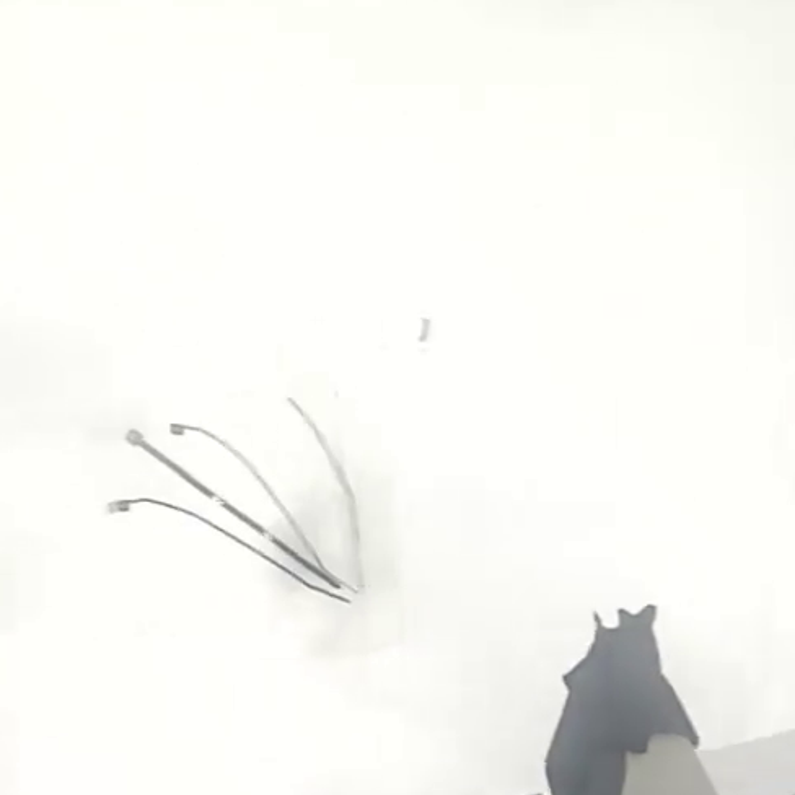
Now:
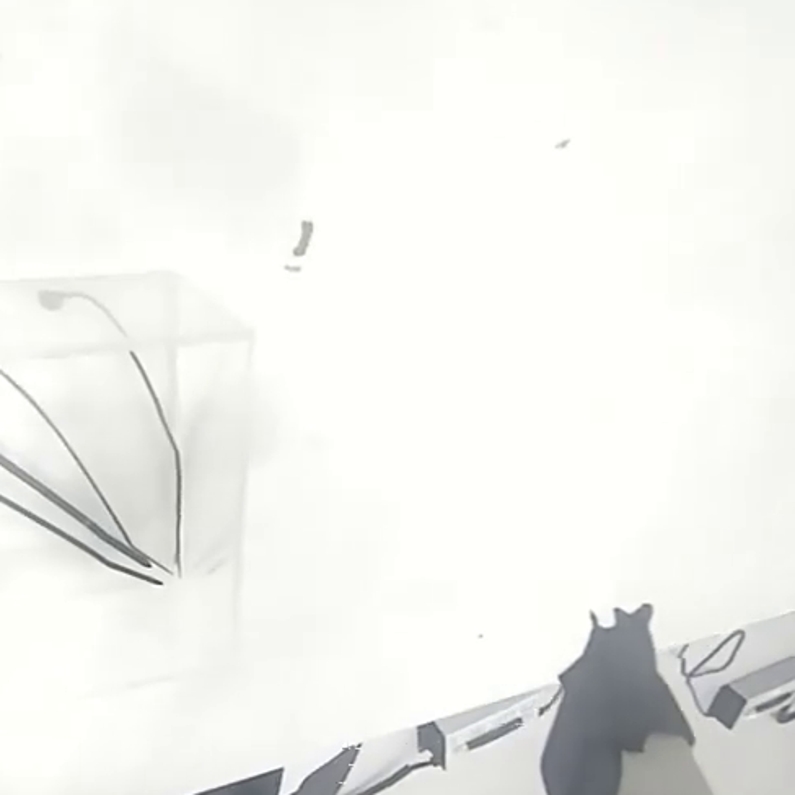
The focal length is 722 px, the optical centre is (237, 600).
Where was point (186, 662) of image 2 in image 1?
[377, 677]
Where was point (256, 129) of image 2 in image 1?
[376, 258]
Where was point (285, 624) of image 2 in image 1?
[464, 643]
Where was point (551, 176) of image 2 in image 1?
[621, 243]
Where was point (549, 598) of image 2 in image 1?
[751, 621]
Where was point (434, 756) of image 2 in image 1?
out of view
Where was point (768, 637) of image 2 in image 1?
out of view
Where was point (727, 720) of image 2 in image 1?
out of view
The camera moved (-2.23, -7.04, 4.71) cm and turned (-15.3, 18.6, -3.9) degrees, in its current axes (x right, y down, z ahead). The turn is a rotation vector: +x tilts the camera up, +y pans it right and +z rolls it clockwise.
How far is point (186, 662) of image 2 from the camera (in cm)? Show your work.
Same point in image 1: (377, 677)
Lens distortion: small
With the camera's turn undone = (377, 677) rotated by (15.3, -18.6, 3.9) degrees = (140, 483)
Parallax in y = 483 - 662 = -179 px
Pixels from centre = 483 - 600 = -117 px
Depth = (focal length · move down - pixels from centre · move ahead) / parallax = (722 · (-7.04) - (-117) · 4.71) / (-179) = (-5082.88 - (-551.07)) / (-179) = -4531.81 / (-179) = 25.3 cm
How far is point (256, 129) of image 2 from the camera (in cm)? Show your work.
Same point in image 1: (376, 258)
Lens distortion: small
With the camera's turn undone = (376, 258) rotated by (15.3, -18.6, 3.9) degrees = (176, -7)
Parallax in y = -7 - 129 = -136 px
Pixels from centre = -7 - 600 = -607 px
Depth = (focal length · move down - pixels from centre · move ahead) / parallax = (722 · (-7.04) - (-607) · 4.71) / (-136) = (-5082.88 - (-2858.97)) / (-136) = -2223.91 / (-136) = 16.4 cm
